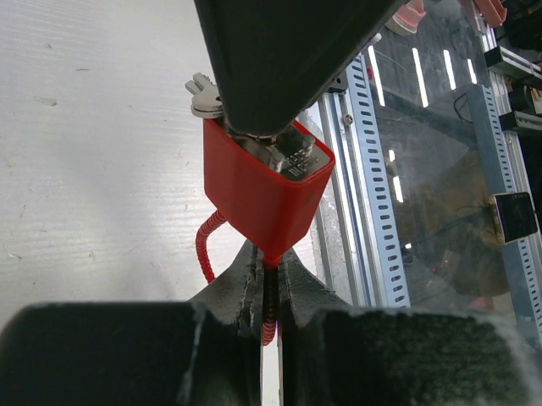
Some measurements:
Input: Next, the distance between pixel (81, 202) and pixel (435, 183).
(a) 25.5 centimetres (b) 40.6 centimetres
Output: b
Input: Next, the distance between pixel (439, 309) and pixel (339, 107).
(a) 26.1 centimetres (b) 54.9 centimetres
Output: a
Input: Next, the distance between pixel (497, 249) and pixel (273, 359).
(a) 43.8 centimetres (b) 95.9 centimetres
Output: a
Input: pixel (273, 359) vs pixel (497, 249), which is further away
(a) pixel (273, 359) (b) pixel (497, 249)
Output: b
